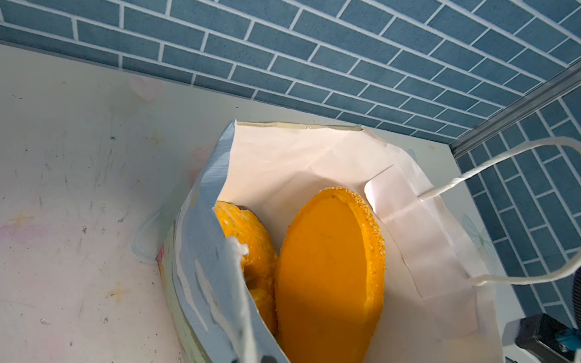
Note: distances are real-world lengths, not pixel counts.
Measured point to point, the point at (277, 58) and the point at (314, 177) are 36.5 cm apart.
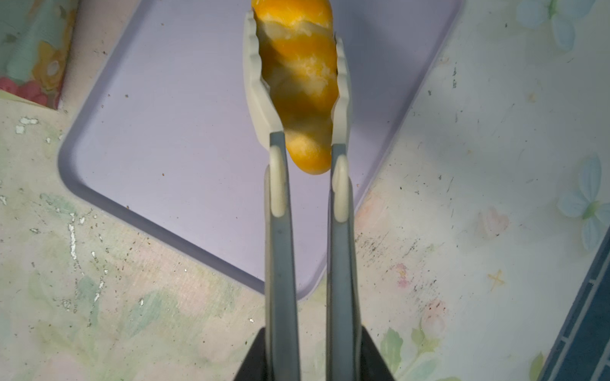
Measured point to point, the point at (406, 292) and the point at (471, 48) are 27.5 cm apart.
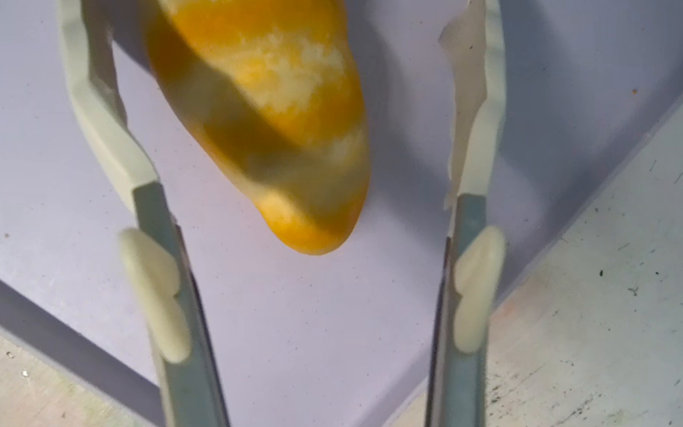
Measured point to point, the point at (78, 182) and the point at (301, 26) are 9.2 cm apart.
